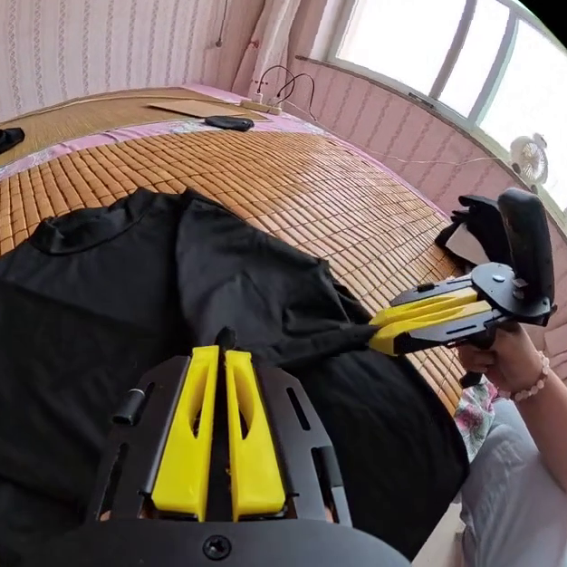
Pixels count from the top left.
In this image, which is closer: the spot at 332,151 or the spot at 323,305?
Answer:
the spot at 323,305
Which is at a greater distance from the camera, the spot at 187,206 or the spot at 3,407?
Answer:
the spot at 187,206
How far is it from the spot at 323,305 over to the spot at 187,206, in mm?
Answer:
258 millimeters
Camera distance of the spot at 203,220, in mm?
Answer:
383 millimeters
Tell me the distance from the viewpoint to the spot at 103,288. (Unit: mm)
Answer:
246 millimeters
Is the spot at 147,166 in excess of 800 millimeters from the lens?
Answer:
no
